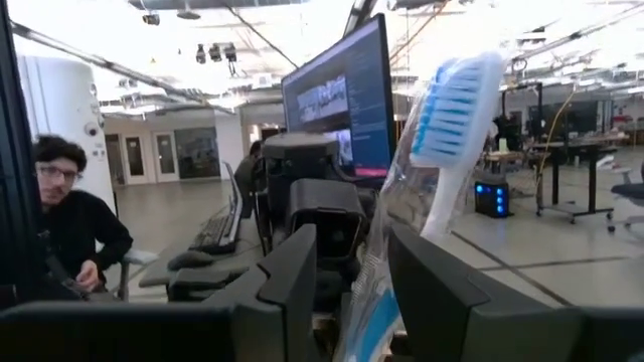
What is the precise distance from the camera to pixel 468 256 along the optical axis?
3240mm

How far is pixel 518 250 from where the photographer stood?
328.1 centimetres

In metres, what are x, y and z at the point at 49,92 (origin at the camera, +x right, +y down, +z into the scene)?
(-2.624, -0.864, 3.113)

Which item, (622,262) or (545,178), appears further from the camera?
(545,178)

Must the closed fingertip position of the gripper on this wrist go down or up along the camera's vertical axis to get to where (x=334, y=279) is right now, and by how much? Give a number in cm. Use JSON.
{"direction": "down", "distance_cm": 4.6}

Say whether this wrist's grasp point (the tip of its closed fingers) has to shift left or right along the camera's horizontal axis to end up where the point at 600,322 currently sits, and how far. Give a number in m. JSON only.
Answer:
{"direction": "right", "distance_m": 0.019}

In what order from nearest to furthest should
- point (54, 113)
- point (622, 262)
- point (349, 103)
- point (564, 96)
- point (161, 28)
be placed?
point (349, 103)
point (622, 262)
point (54, 113)
point (161, 28)
point (564, 96)

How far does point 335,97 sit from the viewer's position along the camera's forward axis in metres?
0.996

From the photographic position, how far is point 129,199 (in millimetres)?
5033

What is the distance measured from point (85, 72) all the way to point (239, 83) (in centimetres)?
202.7

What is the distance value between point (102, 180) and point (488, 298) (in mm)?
4038

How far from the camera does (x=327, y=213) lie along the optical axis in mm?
205

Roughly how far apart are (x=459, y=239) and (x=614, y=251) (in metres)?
1.377

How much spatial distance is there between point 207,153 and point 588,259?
4.816m

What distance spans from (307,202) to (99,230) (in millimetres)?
1541

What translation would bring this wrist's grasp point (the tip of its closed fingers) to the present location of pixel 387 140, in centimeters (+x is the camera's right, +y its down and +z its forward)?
(15.0, -12.0, 69.0)

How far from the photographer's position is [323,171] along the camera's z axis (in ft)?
0.877

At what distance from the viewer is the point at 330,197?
0.213 metres

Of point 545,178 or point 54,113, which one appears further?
point 545,178

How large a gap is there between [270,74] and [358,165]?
14.555 ft

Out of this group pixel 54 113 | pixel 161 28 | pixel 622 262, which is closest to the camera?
pixel 622 262

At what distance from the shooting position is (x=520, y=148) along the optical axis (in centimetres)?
483.4

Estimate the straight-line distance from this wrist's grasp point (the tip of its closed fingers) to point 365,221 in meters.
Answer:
0.104

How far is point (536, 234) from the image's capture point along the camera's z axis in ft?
12.161

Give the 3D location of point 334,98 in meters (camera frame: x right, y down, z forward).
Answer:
(0.038, -0.257, 1.003)

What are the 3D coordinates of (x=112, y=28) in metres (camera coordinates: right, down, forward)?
(-2.207, -1.609, 3.396)

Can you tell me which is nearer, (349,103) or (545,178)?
(349,103)
